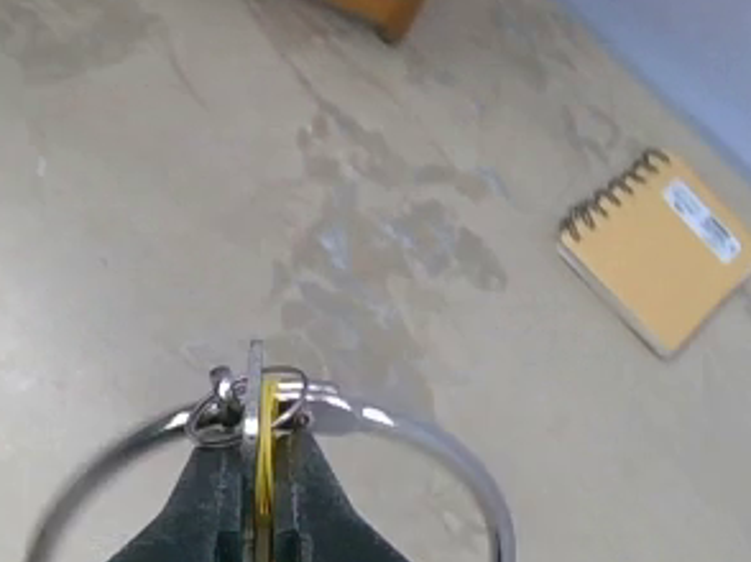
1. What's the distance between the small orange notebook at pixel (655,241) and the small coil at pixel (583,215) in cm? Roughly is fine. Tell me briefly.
About 4 cm, straight-line.
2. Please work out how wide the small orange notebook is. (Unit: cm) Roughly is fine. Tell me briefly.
Around 9 cm, I'd say.
